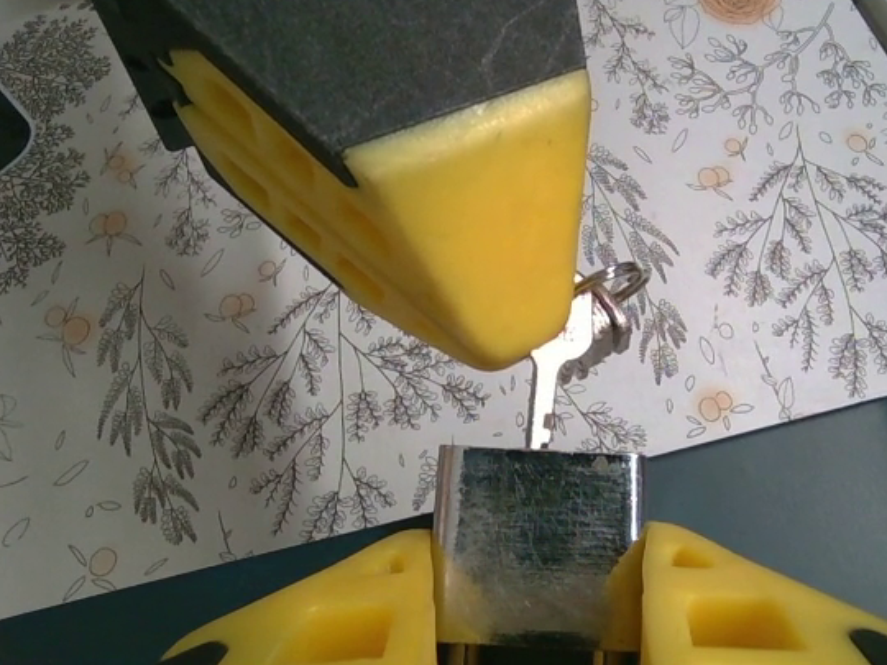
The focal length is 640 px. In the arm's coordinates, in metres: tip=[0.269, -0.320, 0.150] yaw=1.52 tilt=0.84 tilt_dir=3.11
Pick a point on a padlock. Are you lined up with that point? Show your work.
Padlock: at (536, 536)
Where the gripper would land if lowered vertically: (536, 565)
Offset right in the image ≈ 0.000 m
Offset up in the image ≈ 0.003 m
Image right, in the arm's axes = (cos(yaw), sin(yaw)) = (cos(1.52), sin(1.52)) = (0.051, 0.999)
Image up, in the arm's axes = (-sin(yaw), cos(yaw)) = (-0.999, 0.051)
Move = offset right * image right + offset up * image up = 0.000 * (0.051, 0.999) + 0.003 * (-0.999, 0.051) = (-0.003, 0.000) m
Goal = tip + move = (0.269, -0.320) + (-0.003, 0.000) = (0.266, -0.320) m
Distance to move = sqrt((-0.003)^2 + 0.000^2) = 0.003 m
Lined up (within 0.02 m)? 0.003 < 0.02, so yes
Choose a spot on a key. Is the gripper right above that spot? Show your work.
Key: at (546, 388)
Where the gripper would land if lowered vertically: (536, 565)
Offset right in the image ≈ 0.002 m
Offset up in the image ≈ 0.026 m
Image right, in the arm's axes = (cos(yaw), sin(yaw)) = (cos(1.52), sin(1.52)) = (0.051, 0.999)
Image up, in the arm's axes = (-sin(yaw), cos(yaw)) = (-0.999, 0.051)
Move = offset right * image right + offset up * image up = 0.002 * (0.051, 0.999) + 0.026 * (-0.999, 0.051) = (-0.026, 0.003) m
Goal = tip + move = (0.269, -0.320) + (-0.026, 0.003) = (0.243, -0.317) m
Distance to move = sqrt((-0.026)^2 + 0.003^2) = 0.026 m
Lined up (within 0.02 m)? 0.026 >= 0.02, so no
